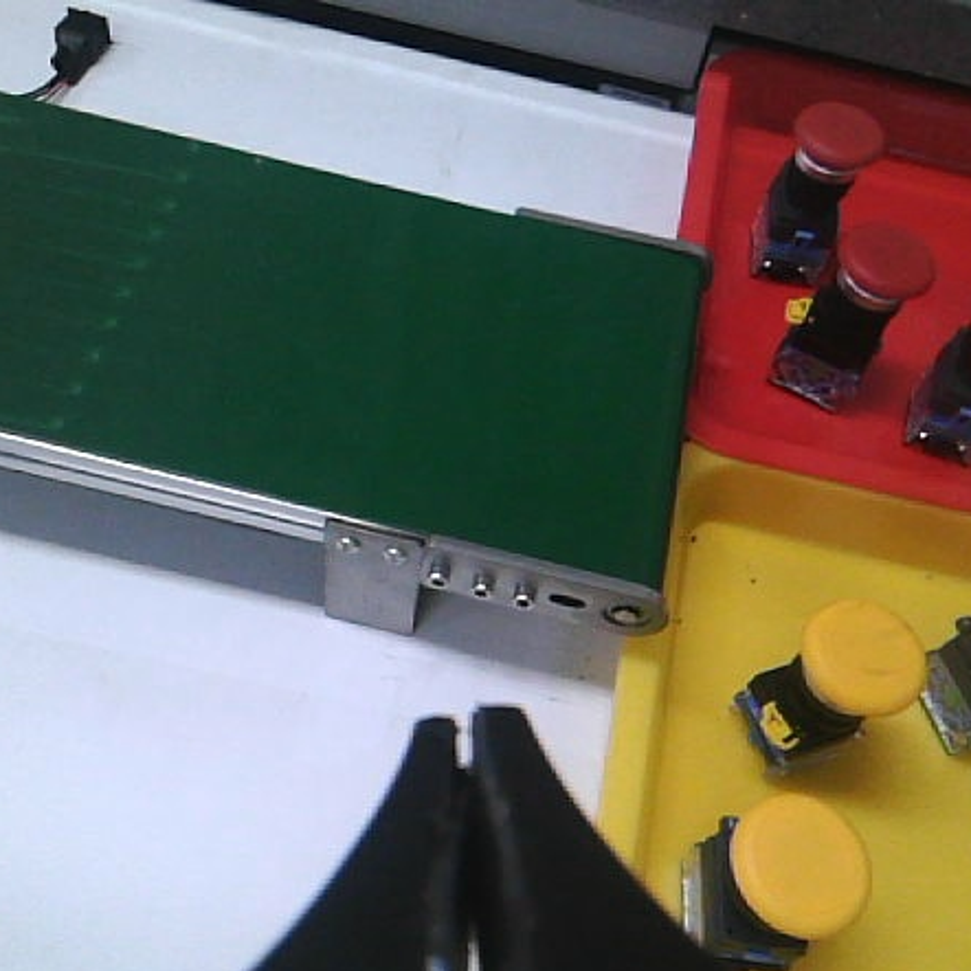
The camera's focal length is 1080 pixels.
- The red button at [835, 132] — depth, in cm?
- The camera is 45.4 cm from the red button at [835, 132].
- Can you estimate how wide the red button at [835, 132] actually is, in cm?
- Maybe 3.6 cm.
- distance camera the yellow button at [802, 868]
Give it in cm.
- Around 29.3 cm.
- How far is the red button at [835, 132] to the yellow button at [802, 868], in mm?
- The distance is about 307 mm.
